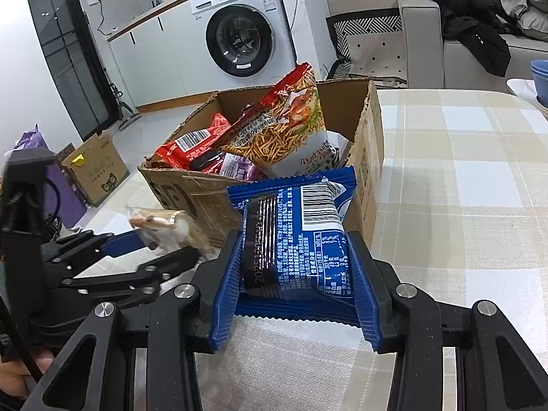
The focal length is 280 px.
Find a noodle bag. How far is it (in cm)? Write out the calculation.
Position in the image: (280, 133)
Edges: (214, 147), (322, 114)
Apparent size = √((322 - 214)² + (147 - 114)²) = 113 px
Real size ≈ 7.2 cm
Depth = focal length × real size / apparent size = 280 × 7.2 / 113 = 17.8 cm
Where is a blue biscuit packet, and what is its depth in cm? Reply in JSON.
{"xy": [292, 233], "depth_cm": 11.0}
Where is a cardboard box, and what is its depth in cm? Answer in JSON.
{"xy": [95, 165], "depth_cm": 124.8}
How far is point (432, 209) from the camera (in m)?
0.246
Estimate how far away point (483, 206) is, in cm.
23.0
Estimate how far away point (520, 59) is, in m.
0.918
